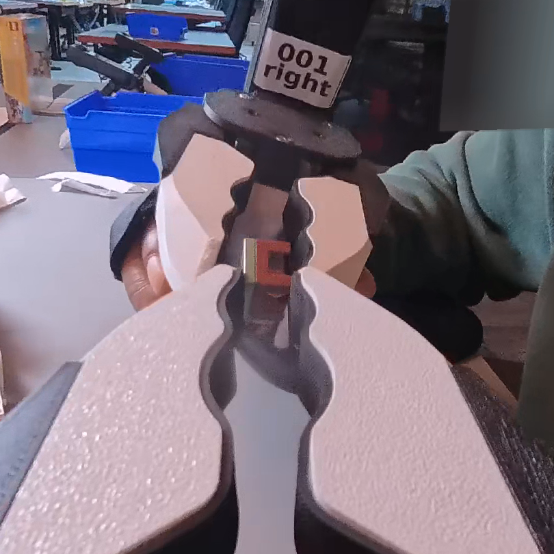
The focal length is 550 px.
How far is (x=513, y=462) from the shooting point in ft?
0.250

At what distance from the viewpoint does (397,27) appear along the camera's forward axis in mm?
1824

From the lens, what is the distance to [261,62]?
10.09 inches

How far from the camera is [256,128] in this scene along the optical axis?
0.762 feet

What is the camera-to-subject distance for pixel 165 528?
6.6 centimetres

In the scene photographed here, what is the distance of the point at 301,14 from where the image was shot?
236 millimetres

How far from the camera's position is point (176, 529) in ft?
0.216

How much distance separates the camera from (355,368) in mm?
93

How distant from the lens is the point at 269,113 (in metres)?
0.251
